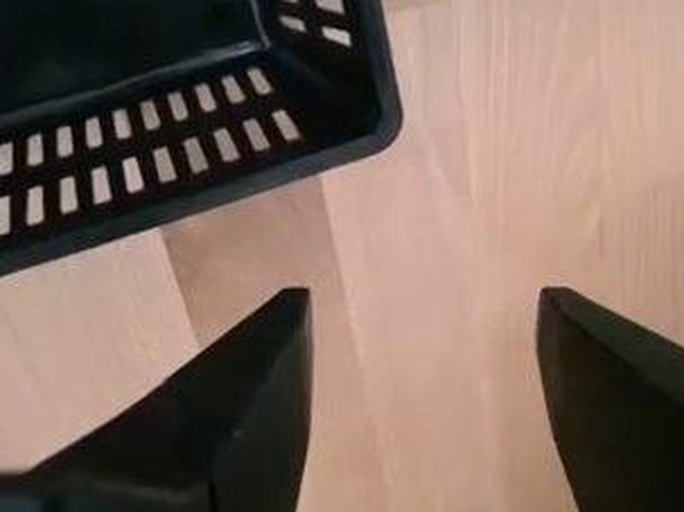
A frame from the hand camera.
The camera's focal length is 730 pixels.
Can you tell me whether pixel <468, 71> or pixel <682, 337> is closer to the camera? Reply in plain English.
Comparing pixel <468, 71> and pixel <682, 337>, the smaller distance from the camera belongs to pixel <468, 71>.
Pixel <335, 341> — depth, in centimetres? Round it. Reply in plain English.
The depth of pixel <335, 341> is 23 centimetres.
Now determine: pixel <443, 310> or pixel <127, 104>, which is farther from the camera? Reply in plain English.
Of pixel <443, 310> and pixel <127, 104>, the camera is farther from pixel <443, 310>.
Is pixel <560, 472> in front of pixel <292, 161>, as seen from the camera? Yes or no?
no
